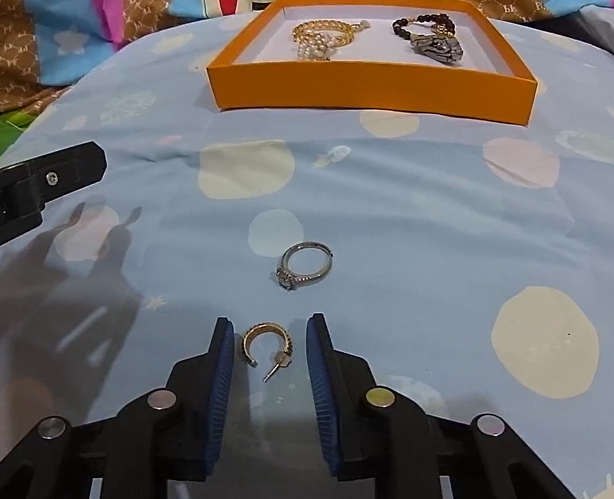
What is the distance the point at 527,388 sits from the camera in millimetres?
105

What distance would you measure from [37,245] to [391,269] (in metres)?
0.196

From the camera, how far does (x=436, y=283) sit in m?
0.137

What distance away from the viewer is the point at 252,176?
0.186 meters

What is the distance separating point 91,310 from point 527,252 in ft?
0.642

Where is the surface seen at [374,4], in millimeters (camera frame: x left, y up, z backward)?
(-78, 258, -324)

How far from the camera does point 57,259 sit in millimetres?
168

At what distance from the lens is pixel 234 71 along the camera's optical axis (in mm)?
210

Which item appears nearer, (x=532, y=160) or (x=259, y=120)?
(x=532, y=160)

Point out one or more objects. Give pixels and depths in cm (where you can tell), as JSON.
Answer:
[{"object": "silver ring", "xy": [303, 265]}, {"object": "gold chain", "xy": [323, 39]}, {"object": "dark pendant", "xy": [433, 39], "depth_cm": 25.2}, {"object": "gold hoop earring", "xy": [266, 345]}, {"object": "orange tray", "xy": [373, 97], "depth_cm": 20.8}]

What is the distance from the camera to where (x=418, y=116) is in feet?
0.674

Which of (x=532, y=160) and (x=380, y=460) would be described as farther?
(x=532, y=160)

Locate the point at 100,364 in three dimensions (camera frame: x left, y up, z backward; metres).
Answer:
(0.083, -0.048, -0.129)

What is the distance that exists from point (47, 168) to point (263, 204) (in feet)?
0.326

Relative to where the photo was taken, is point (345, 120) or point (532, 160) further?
point (345, 120)

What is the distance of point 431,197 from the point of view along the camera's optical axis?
16.3cm

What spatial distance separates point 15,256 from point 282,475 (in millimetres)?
198

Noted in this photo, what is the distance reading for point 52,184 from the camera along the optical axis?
0.115 meters
